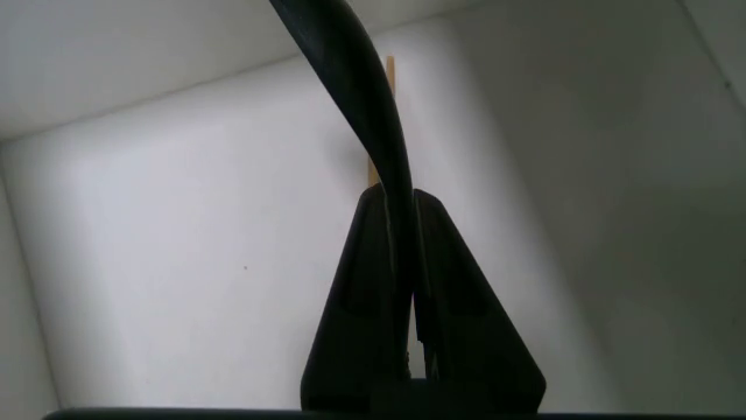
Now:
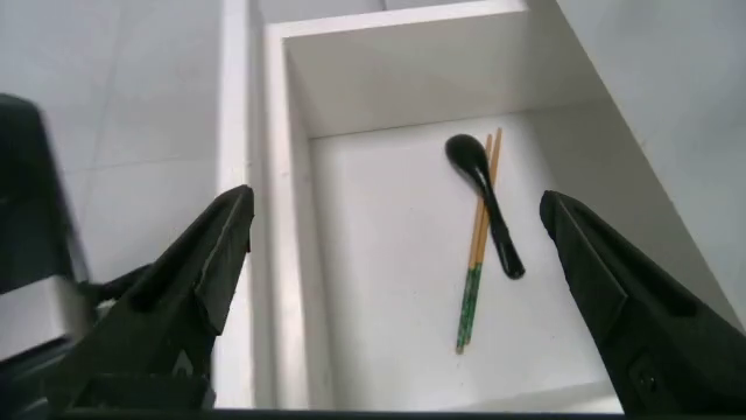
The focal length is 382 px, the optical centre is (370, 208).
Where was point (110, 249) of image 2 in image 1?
out of view
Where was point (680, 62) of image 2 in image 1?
out of view
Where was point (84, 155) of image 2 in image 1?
out of view
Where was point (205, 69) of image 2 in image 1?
out of view
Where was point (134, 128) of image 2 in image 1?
out of view
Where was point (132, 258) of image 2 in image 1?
out of view
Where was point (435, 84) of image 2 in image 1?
out of view
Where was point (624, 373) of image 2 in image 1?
on the gripper
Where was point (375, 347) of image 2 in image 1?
out of view
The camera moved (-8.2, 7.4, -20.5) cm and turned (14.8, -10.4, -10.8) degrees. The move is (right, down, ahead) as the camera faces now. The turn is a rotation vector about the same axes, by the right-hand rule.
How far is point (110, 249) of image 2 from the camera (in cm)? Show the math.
In image 1: out of view, so can't triangulate
Depth by eye ≈ 80.8 cm
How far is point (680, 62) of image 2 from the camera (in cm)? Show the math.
In image 1: out of view, so can't triangulate
Depth by eye ≈ 18.7 cm
